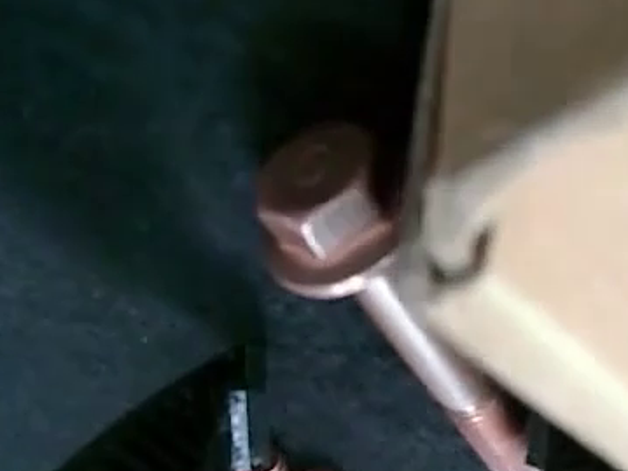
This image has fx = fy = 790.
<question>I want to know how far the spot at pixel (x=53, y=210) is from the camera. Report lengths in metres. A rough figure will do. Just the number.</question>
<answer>0.11</answer>
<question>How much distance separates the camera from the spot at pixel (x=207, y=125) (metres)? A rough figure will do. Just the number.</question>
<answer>0.10</answer>
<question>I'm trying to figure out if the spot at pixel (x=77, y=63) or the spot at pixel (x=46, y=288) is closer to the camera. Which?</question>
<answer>spot at pixel (x=77, y=63)</answer>
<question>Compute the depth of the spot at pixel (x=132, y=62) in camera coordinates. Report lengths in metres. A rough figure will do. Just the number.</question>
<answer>0.09</answer>
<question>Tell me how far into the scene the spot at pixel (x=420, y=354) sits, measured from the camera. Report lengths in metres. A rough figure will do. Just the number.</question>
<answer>0.10</answer>
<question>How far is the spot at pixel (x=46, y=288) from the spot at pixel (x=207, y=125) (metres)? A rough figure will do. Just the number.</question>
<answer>0.05</answer>
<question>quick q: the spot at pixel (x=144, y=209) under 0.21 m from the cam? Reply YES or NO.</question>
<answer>YES.</answer>
